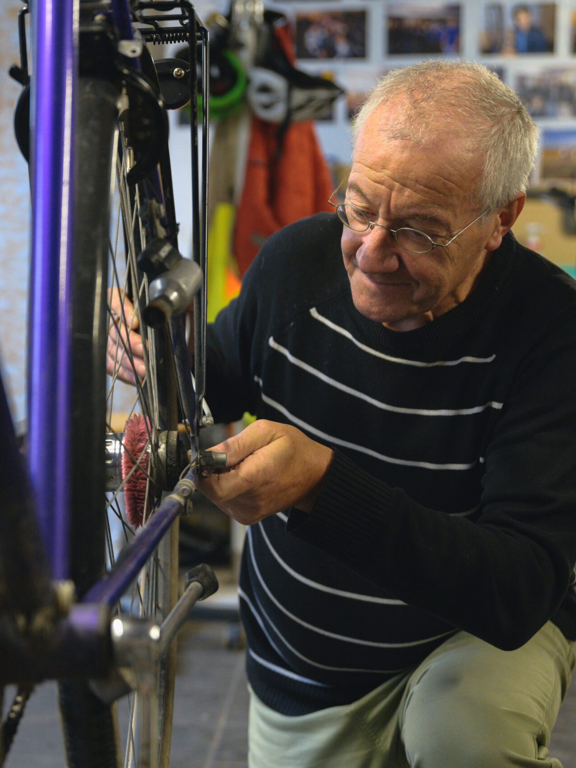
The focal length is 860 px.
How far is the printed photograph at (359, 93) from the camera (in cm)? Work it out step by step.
Opposite edges: (380, 68), (347, 120)
True span ≈ 25.3 cm
Span in the image = sqrt((380 - 347)^2 + (120 - 68)^2) = 62 px
Distance from the camera = focal length * true span / span in the image = 860 * 25.3 / 62 = 350.9 cm
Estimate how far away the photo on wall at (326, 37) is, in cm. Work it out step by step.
Opposite edges: (296, 34), (365, 34)
True span ≈ 28.2 cm
Span in the image = 365 - 296 = 69 px
Distance from the camera = focal length * true span / span in the image = 860 * 28.2 / 69 = 351.5 cm
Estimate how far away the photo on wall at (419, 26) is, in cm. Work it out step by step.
Opposite edges: (386, 29), (460, 29)
True span ≈ 29.5 cm
Span in the image = 460 - 386 = 74 px
Distance from the camera = focal length * true span / span in the image = 860 * 29.5 / 74 = 342.8 cm
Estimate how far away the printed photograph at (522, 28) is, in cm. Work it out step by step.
Opposite edges: (482, 28), (554, 28)
True span ≈ 28.7 cm
Span in the image = 554 - 482 = 72 px
Distance from the camera = focal length * true span / span in the image = 860 * 28.7 / 72 = 342.8 cm
